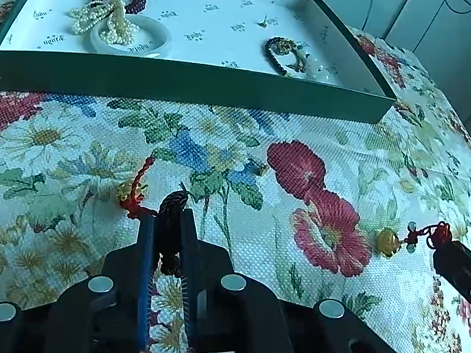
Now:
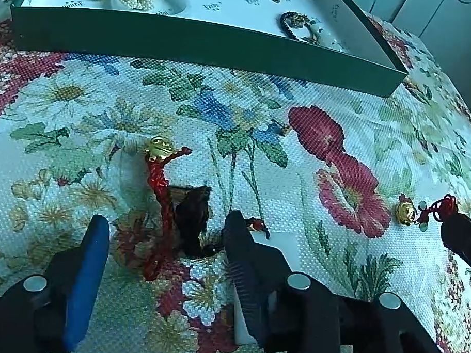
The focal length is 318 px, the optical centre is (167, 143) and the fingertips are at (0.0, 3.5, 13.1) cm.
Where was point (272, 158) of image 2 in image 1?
[247, 200]
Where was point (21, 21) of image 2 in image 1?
out of view
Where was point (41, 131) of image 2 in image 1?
[19, 177]
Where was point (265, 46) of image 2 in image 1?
[245, 83]
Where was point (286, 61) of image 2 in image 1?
[267, 96]
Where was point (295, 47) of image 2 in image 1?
[277, 83]
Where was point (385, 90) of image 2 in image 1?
[373, 116]
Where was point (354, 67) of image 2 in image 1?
[340, 97]
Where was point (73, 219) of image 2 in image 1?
[48, 264]
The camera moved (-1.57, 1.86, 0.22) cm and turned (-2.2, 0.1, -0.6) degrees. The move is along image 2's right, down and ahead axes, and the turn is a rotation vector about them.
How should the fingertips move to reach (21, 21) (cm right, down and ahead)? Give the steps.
In image 1: out of view, so can't triangulate
Depth by eye ≈ 17.7 cm
Right of the camera ≈ -9.3 cm
Down from the camera ≈ -7.8 cm
Offset = (right, down, depth) − fingertips = (-9.3, -7.8, 17.7) − (0.0, 3.5, 13.1) = (-9.3, -11.3, 4.6) cm
Is that point where the fingertips would close? no
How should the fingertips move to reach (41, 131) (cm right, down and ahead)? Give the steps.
In image 1: (19, 177)
Lens distortion: too large to triangulate
Depth by eye ≈ 16.3 cm
Right of the camera ≈ -6.8 cm
Down from the camera ≈ -0.7 cm
Offset = (right, down, depth) − fingertips = (-6.8, -0.7, 16.3) − (0.0, 3.5, 13.1) = (-6.8, -4.2, 3.2) cm
Is that point where the fingertips would close? no
